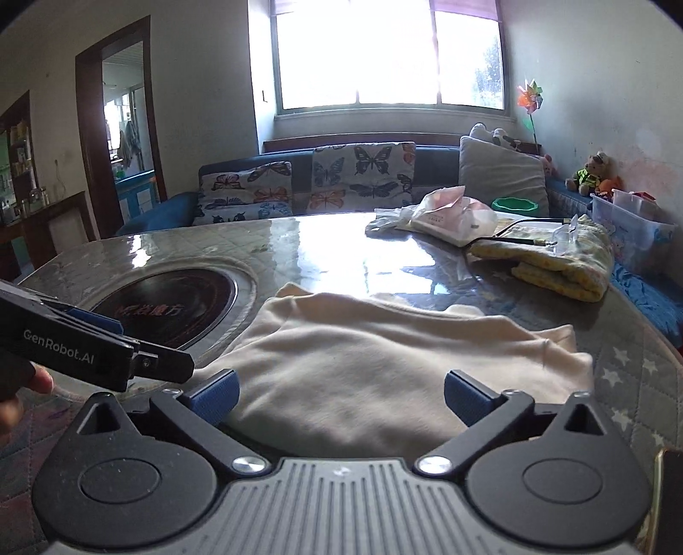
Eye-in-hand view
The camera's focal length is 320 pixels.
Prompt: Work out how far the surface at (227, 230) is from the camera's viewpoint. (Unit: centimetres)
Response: 58.6 centimetres

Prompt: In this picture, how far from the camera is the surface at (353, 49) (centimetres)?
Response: 214.0 centimetres

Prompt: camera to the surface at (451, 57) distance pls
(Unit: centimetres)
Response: 210.6 centimetres

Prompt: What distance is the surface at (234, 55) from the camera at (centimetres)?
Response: 158.0 centimetres

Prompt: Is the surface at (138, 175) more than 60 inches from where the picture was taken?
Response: yes

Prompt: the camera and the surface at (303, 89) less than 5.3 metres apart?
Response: yes

